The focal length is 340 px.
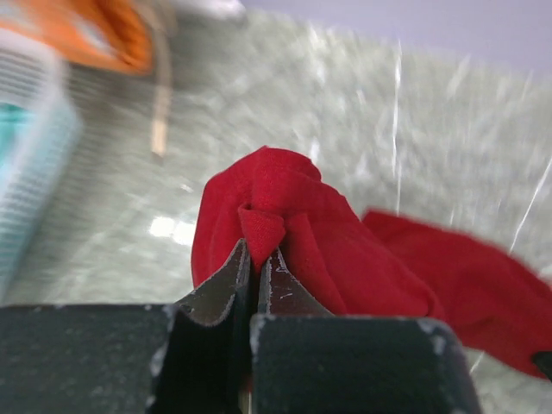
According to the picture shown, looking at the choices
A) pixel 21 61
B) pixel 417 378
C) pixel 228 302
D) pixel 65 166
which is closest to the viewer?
pixel 417 378

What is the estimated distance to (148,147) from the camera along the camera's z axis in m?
0.431

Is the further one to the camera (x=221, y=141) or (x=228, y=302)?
(x=221, y=141)

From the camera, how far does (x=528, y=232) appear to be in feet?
1.280

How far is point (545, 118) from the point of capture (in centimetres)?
42.2

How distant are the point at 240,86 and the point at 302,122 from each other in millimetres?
97

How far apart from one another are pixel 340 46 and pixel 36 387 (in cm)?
50.0

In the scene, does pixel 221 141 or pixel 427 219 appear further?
pixel 221 141

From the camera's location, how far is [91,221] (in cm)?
41.1

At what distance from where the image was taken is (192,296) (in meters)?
0.085

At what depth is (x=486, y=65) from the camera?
442 millimetres

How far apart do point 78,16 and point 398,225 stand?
36.5cm

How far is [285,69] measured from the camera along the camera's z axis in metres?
0.450

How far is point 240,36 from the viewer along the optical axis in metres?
0.465

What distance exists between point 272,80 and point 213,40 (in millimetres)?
105

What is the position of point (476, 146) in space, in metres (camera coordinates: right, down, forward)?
(0.251, -0.078, 0.417)

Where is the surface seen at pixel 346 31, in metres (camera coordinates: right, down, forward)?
(0.098, -0.245, 0.461)

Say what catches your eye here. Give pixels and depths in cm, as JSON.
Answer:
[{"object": "maroon t-shirt", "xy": [293, 233], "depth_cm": 14.1}]
